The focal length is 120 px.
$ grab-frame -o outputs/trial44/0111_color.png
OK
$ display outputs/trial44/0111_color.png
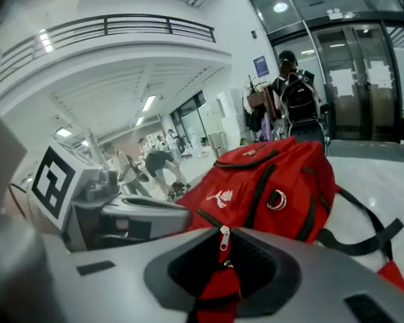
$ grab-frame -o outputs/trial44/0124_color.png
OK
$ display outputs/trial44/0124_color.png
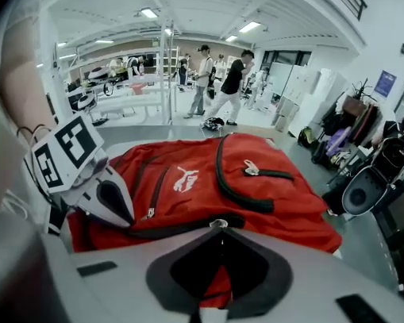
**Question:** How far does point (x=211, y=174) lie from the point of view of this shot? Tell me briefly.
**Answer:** Depth: 20 centimeters.

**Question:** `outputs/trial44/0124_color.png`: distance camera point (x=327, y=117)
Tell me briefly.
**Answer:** Close to 134 centimeters.

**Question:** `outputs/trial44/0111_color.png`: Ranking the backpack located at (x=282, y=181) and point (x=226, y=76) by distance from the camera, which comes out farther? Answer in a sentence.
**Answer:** Point (x=226, y=76), it's more distant.

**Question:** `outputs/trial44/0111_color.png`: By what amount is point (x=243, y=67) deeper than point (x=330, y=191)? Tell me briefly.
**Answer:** Looks like 220 centimeters.

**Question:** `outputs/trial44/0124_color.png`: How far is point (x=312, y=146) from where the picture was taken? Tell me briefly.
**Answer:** 180 centimeters or so.

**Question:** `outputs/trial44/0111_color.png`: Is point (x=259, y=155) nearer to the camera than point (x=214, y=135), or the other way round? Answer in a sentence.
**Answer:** Point (x=259, y=155) sits closer.

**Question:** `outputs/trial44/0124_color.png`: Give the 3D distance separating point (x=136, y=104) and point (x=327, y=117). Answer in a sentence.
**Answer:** I'd say 323 centimeters.

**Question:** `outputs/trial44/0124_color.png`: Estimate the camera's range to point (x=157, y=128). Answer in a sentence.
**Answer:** That's 211 centimeters.

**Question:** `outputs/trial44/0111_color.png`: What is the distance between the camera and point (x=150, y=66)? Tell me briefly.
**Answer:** Close to 195 centimeters.

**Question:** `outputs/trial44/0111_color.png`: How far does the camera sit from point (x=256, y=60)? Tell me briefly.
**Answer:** 205 centimeters from the camera.

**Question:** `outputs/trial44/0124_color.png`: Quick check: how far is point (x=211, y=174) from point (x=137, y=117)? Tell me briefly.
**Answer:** approx 290 centimeters

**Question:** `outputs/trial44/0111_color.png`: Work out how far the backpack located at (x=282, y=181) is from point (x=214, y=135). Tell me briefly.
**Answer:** About 330 centimeters, straight-line.

